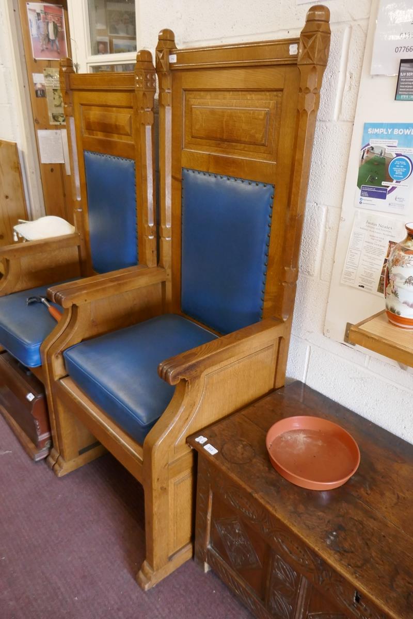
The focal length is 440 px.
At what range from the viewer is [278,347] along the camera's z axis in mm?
1384

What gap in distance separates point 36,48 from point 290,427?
2758mm

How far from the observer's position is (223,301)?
1.51 metres

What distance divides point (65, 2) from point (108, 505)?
9.43 ft

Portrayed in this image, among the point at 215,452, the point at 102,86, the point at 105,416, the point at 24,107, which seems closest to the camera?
the point at 215,452

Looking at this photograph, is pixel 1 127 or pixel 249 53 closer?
pixel 249 53

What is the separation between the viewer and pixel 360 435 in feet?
4.17

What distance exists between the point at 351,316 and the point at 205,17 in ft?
3.63

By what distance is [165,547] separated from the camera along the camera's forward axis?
1327 millimetres

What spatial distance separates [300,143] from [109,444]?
1.06 metres

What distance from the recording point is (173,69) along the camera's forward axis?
147 cm

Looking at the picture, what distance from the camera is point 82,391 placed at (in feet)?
5.06

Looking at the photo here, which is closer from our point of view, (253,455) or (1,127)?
(253,455)

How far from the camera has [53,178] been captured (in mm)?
3051

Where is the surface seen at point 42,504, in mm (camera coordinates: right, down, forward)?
(-601, 714, 1622)

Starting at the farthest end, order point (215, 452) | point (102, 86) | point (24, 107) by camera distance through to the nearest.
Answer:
point (24, 107)
point (102, 86)
point (215, 452)

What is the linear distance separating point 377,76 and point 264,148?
13.2 inches

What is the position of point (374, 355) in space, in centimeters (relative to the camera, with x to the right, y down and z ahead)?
(49, 13, 129)

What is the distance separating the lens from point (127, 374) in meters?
1.36

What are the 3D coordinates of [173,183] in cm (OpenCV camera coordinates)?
(-12, -45, 160)

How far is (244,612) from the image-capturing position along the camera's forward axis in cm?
129

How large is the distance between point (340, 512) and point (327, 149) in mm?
945
